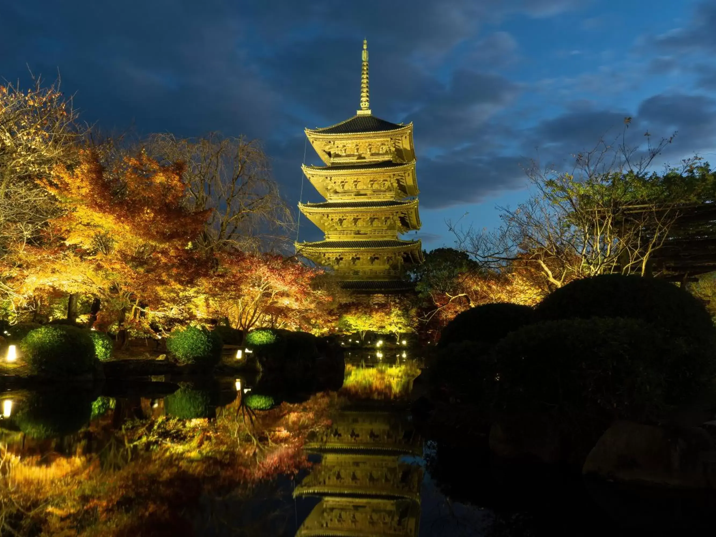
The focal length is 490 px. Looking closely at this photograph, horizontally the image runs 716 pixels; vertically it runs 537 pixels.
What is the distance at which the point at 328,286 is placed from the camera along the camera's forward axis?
1020 inches

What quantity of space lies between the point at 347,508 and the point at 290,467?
4.36 feet

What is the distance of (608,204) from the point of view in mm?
11073

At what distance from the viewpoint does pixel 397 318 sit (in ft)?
95.8

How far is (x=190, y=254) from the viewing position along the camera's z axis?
50.7 ft

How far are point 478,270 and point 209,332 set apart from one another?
1135 centimetres

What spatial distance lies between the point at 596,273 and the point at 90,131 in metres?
19.4

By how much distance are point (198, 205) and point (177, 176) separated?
20.6ft

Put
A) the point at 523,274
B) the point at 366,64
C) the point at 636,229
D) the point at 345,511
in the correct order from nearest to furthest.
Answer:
the point at 345,511 < the point at 636,229 < the point at 523,274 < the point at 366,64

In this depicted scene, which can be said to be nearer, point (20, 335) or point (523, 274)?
point (20, 335)

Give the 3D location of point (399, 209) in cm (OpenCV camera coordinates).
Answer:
(263, -378, 3144)

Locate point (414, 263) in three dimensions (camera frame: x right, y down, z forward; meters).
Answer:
(3.80, -0.33, 32.99)

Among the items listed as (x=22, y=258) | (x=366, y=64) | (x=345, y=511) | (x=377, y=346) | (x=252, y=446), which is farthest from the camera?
(x=366, y=64)

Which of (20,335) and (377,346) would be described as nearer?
(20,335)

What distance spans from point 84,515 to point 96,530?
0.35m

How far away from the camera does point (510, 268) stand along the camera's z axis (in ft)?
60.5

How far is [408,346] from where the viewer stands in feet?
97.4

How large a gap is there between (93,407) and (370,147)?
28259mm

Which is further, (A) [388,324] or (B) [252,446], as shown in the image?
(A) [388,324]

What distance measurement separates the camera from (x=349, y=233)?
33252 mm

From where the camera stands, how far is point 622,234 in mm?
11283

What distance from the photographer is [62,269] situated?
13529 mm

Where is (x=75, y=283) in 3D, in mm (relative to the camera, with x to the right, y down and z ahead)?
(-8072, 416, 14139)
